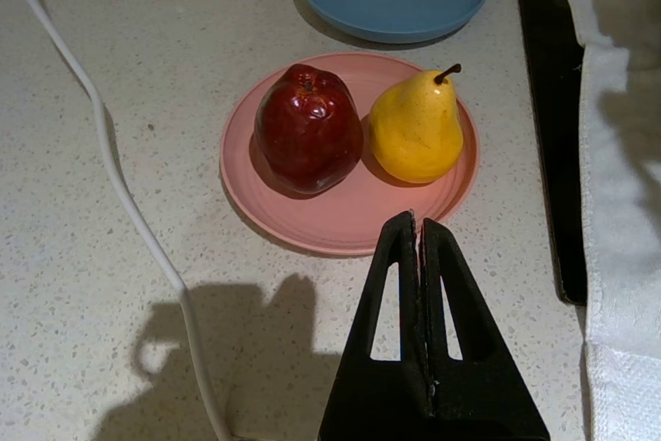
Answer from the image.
What would you say the width of the pear is? Tell me briefly.

Probably around 6.3 centimetres.

Need the closer of the pink plate and the apple to the camera. Tell me briefly.

Pretty sure it's the apple.

Quick check: width of the apple? Tell me briefly.

Around 6.8 centimetres, I'd say.

Let me know the depth of the pear. Tell me briefly.

It's about 29.1 centimetres away.

